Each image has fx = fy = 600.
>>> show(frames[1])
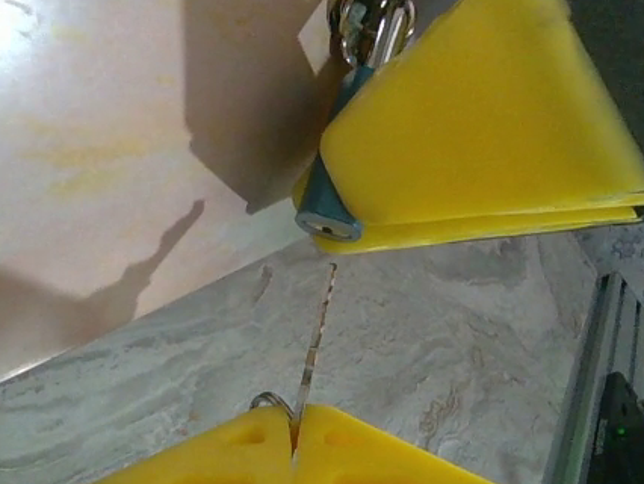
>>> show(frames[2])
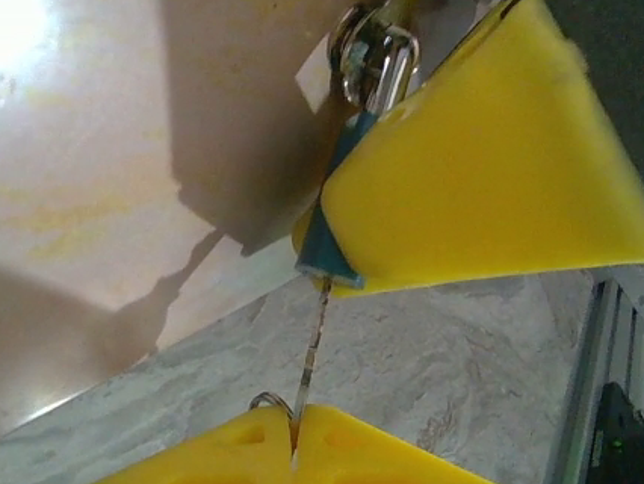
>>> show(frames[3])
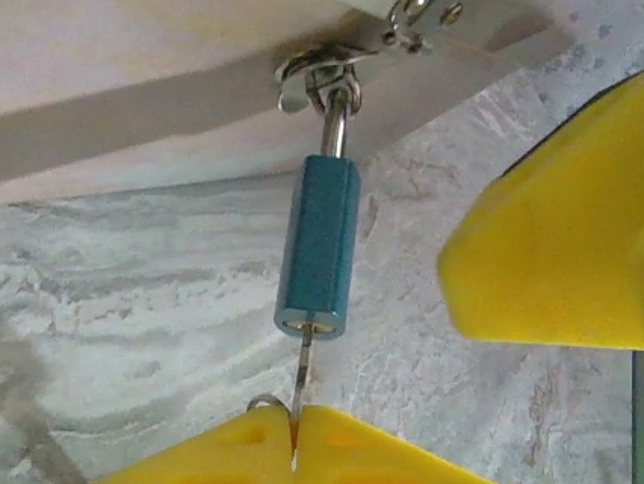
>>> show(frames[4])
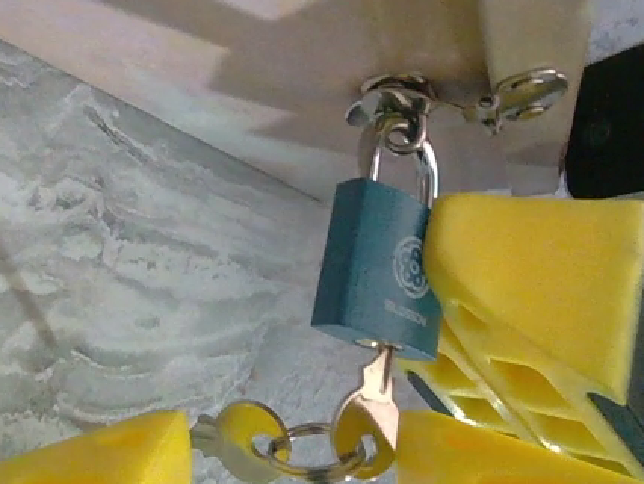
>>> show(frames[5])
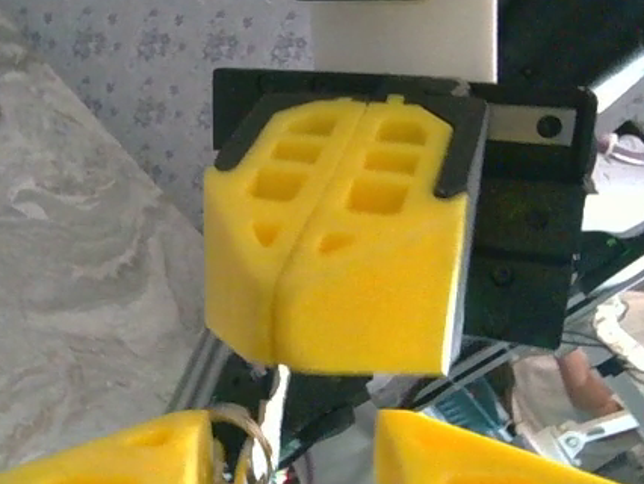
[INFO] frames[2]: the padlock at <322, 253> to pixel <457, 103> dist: 2.8 cm.
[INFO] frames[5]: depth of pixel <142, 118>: 77.0 cm.
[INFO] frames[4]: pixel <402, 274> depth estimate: 9.7 cm.
